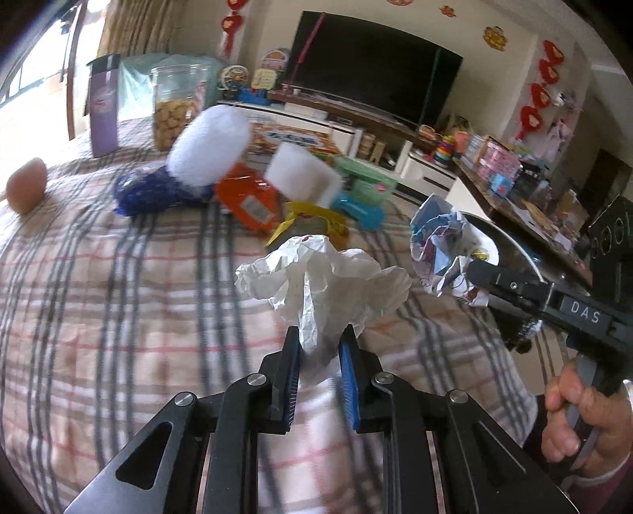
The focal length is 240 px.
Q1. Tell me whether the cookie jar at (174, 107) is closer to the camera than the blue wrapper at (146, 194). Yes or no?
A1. no

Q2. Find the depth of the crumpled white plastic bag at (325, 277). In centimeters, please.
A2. 9.9 cm

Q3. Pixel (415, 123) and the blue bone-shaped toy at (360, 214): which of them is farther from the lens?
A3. pixel (415, 123)

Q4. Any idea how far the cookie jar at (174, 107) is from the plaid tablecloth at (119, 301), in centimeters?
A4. 31.9 cm

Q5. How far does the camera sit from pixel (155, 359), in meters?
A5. 0.118 m

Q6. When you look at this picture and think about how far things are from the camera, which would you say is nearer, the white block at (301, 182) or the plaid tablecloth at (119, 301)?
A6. the plaid tablecloth

